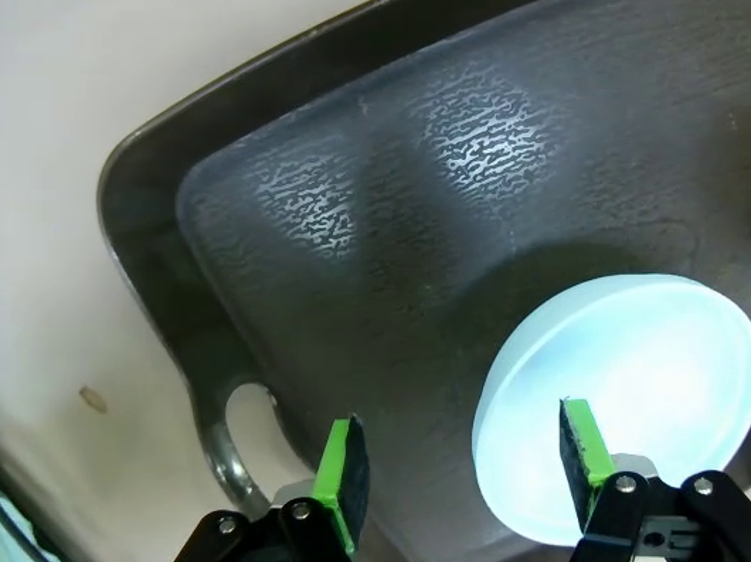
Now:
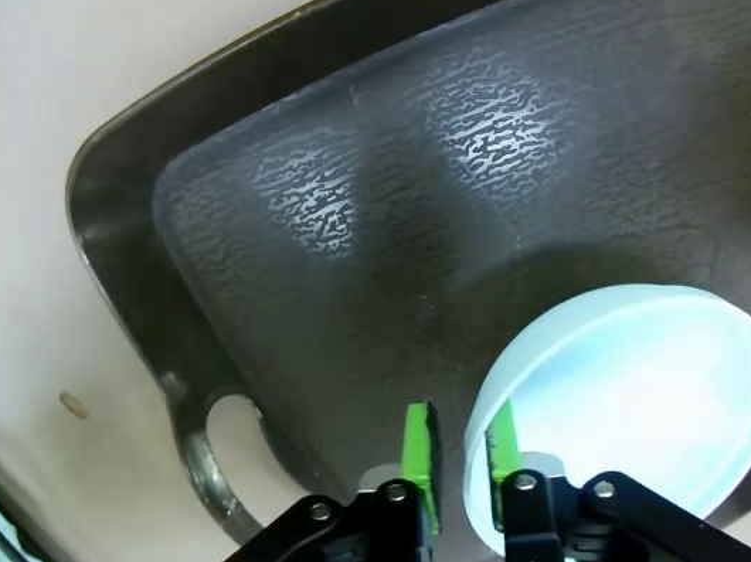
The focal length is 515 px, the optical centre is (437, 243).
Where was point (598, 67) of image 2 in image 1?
[583, 76]
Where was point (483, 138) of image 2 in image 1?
[479, 142]
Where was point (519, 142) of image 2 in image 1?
[511, 146]
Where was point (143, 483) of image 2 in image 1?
[160, 473]
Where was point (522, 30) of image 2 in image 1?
[513, 44]
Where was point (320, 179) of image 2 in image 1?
[332, 181]
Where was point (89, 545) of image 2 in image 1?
[104, 539]
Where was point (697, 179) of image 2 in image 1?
[677, 177]
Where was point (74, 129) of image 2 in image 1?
[100, 136]
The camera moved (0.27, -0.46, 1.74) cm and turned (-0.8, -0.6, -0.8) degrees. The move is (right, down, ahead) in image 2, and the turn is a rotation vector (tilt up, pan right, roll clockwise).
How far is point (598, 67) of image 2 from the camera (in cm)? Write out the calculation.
Same point in image 1: (583, 76)
Lens distortion: too large to triangulate
Depth by eye ~ 16.5 cm
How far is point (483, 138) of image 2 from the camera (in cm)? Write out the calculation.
Same point in image 1: (479, 142)
Lens distortion: small
With the camera's turn undone = (479, 142) rotated by (0.8, 0.6, 0.8) degrees = (486, 135)
Disparity in x = 486 - 483 = 3 px, too small to triangulate
Depth by eye ~ 16.8 cm
